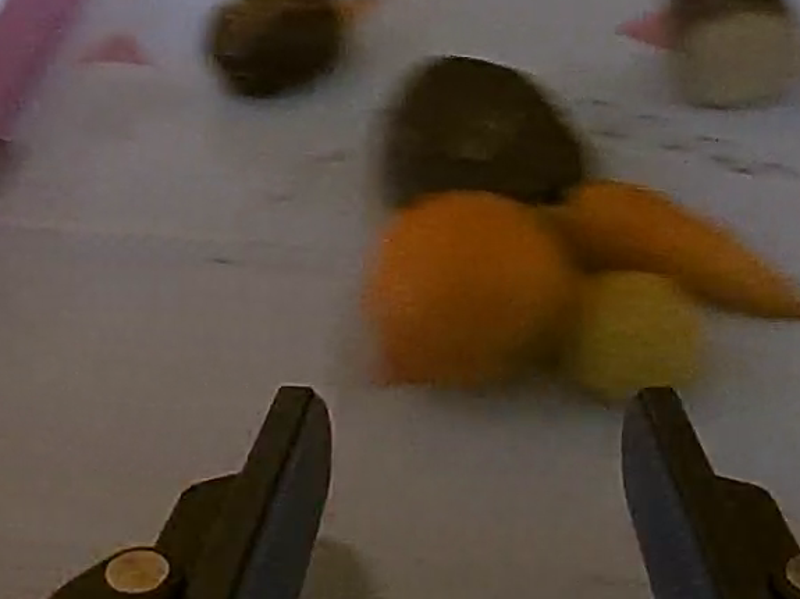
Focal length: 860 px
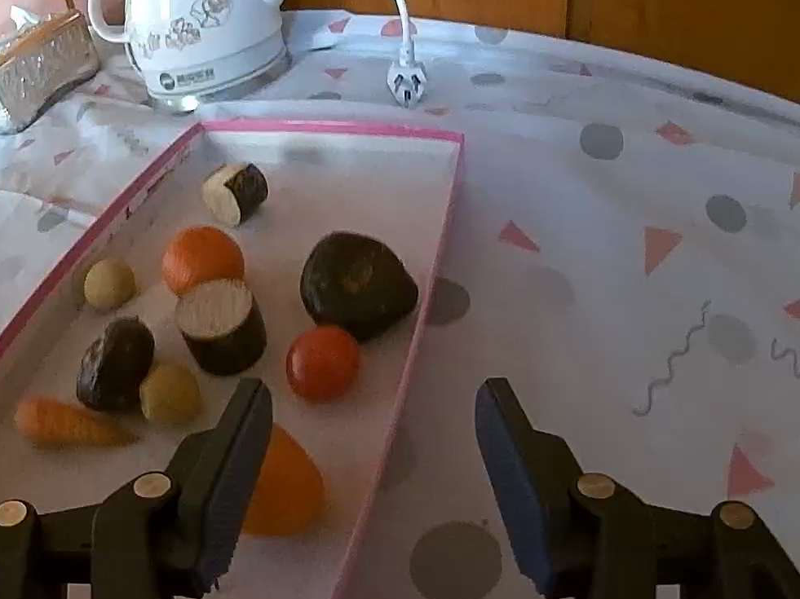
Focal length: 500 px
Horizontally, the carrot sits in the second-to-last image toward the right.
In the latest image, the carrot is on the left.
